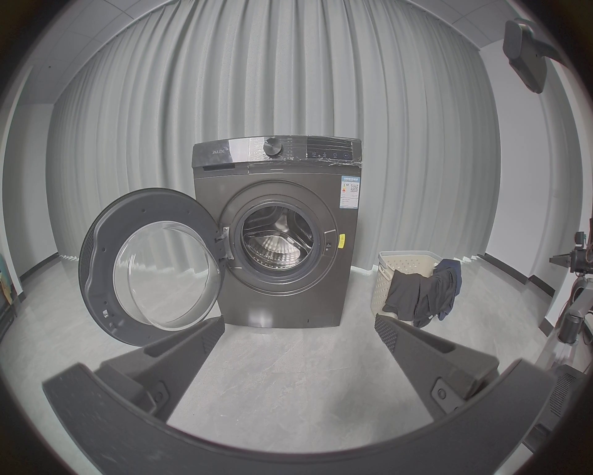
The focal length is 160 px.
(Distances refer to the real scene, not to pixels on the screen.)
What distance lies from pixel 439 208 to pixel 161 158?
2.31m

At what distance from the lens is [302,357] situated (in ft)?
1.95

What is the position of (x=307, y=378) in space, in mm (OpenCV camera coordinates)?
(43, 551, 505)

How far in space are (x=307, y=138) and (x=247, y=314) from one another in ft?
2.52

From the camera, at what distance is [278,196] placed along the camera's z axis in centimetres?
53.1

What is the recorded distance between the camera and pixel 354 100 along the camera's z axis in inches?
32.09

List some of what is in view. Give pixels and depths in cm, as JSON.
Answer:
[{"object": "washing machine", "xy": [277, 228], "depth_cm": 80.9}]

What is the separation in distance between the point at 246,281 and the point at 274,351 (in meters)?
0.34

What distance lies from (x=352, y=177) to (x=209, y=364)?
93.2cm

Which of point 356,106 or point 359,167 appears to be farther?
point 356,106

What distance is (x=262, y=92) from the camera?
78.9 cm

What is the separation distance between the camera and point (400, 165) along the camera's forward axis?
0.99 metres

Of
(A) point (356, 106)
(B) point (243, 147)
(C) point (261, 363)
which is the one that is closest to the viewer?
(B) point (243, 147)

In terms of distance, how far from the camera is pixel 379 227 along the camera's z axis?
1.11 meters

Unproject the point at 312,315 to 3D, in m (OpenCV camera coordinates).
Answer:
(0.074, 0.361, 0.699)

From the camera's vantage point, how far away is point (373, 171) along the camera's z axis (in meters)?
1.02

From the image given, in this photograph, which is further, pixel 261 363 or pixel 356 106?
pixel 356 106

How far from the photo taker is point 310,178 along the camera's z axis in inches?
19.86
